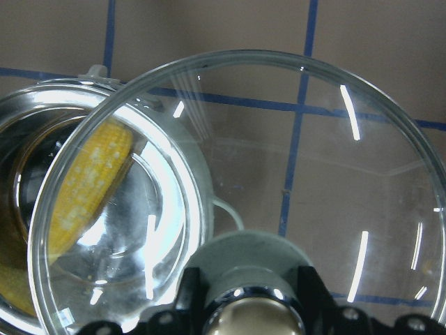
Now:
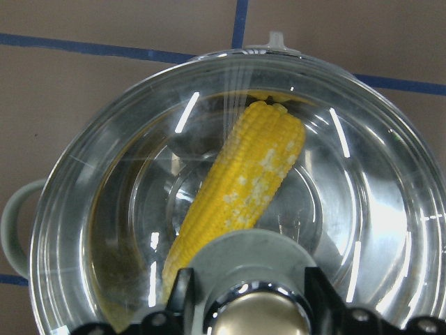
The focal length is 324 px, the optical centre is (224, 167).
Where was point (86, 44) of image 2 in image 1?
out of view
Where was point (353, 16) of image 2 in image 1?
[194, 48]
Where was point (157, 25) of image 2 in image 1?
[45, 54]
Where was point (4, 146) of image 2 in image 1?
out of view
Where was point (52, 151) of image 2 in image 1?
out of view
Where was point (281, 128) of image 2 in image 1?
[104, 132]
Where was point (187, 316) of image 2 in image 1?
on the gripper
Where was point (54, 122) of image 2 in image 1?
out of view
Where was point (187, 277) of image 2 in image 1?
on the gripper
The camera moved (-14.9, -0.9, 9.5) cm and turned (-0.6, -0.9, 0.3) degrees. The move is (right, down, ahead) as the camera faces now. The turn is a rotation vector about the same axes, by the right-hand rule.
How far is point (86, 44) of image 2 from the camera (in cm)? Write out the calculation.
In image 1: out of view, so can't triangulate
Estimated depth ≈ 30.0 cm
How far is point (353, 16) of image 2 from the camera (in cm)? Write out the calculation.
In image 1: (194, 48)
Lens distortion: small
Corrected for the turn = (194, 48) rotated by (0.6, 0.9, -0.3) degrees = (198, 44)
Shift in x = 198 − 353 = -155 px
Pixels from centre = 198 − 224 = -26 px
Depth = (focal length × move right − pixels from centre × move ahead) / shift = (324 × (-14.9) − (-26) × 9.5) / (-155) = (-4827.6 − (-247)) / (-155) = -4580.6 / (-155) = 29.6 cm
